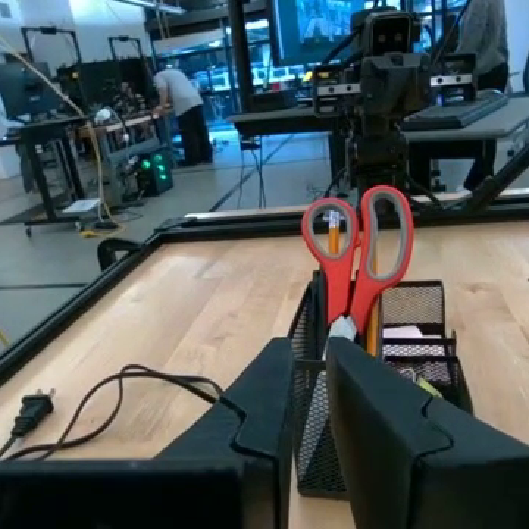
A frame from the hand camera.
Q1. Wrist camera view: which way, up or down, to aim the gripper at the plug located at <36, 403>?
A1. Down

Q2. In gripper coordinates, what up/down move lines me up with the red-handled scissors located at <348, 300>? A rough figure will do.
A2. 72 millimeters down

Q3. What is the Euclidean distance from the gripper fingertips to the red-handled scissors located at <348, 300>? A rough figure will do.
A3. Approximately 213 millimeters

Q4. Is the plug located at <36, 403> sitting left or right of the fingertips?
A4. Left

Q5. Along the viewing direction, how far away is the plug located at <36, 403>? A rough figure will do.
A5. Approximately 413 millimeters

